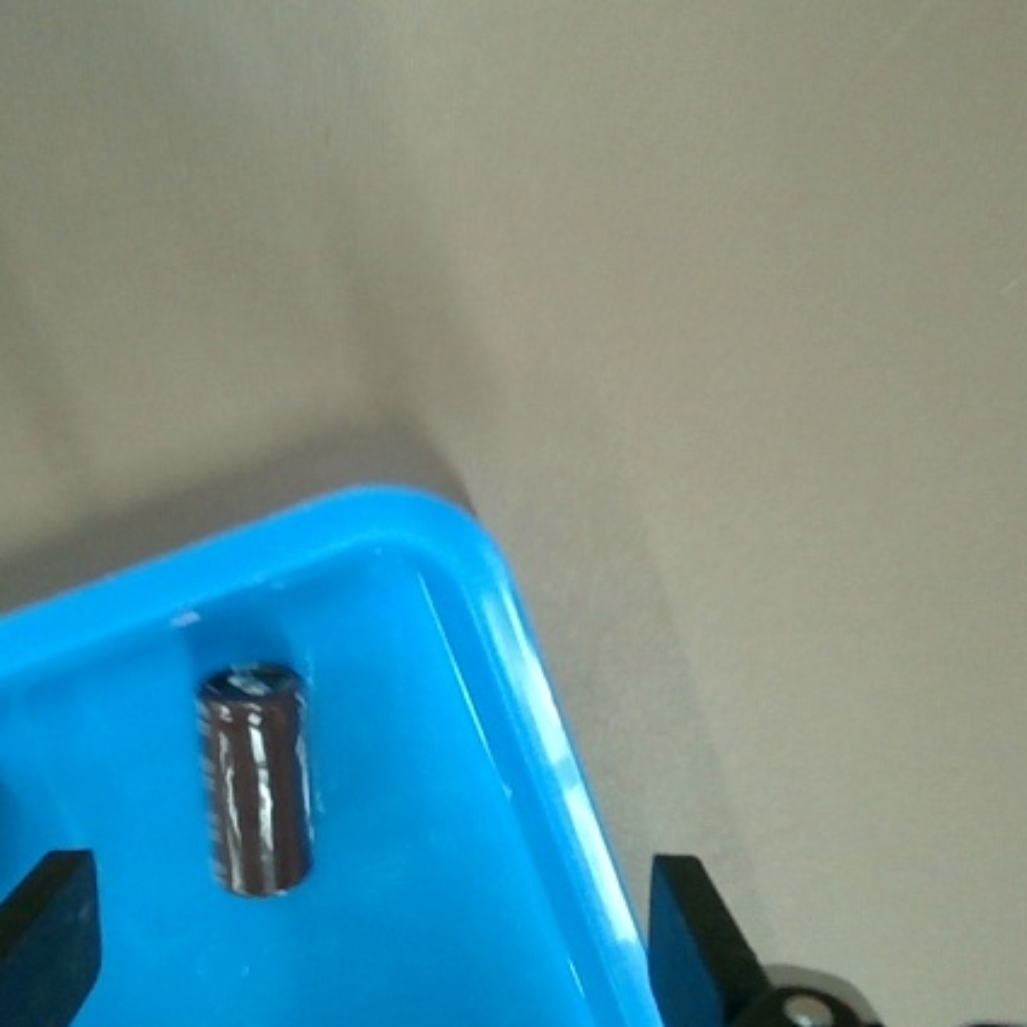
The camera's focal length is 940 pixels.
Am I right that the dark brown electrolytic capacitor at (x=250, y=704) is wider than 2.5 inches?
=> no
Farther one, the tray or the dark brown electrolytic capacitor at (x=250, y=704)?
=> the tray
